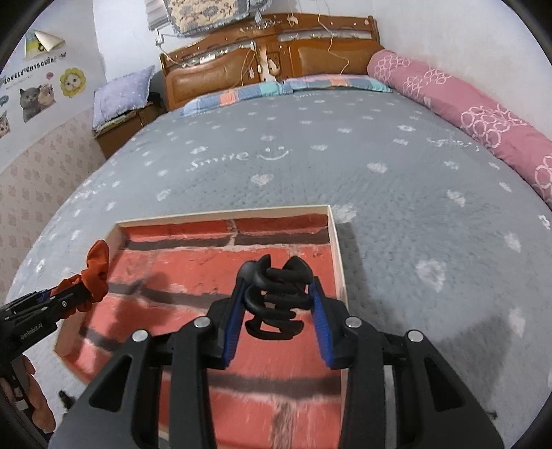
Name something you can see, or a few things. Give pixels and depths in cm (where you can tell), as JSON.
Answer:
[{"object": "grey quilted bedspread", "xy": [396, 180], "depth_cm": 30.2}, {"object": "box", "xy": [336, 249], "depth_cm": 19.3}, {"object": "scrunchie", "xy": [96, 266], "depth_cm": 15.2}, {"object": "striped pillow", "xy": [286, 88], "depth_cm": 103.8}, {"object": "wooden headboard", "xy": [276, 45], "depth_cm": 116.1}, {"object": "pink bolster", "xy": [459, 103]}]

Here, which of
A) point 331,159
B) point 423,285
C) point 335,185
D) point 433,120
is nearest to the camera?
point 423,285

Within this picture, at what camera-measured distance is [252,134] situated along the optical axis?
0.56 m

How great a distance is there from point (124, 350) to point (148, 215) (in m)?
0.35

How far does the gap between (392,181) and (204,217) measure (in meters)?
0.29

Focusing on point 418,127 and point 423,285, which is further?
point 418,127

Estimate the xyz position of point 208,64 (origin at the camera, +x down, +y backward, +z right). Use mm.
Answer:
(-1256, -1235, -530)

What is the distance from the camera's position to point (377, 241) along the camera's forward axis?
22.3 centimetres

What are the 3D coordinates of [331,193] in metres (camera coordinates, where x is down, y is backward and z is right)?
(-0.048, -0.301, 0.079)

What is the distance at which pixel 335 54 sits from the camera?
1.13m

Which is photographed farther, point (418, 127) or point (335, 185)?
point (418, 127)

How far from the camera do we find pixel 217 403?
12.5 cm

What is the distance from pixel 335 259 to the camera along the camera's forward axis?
0.650 feet

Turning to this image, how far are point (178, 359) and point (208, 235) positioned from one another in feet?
0.75

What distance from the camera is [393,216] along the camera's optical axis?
246mm

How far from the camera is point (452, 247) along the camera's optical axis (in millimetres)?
190

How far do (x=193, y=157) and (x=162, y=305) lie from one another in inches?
16.39

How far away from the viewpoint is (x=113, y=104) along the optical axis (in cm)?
114.4
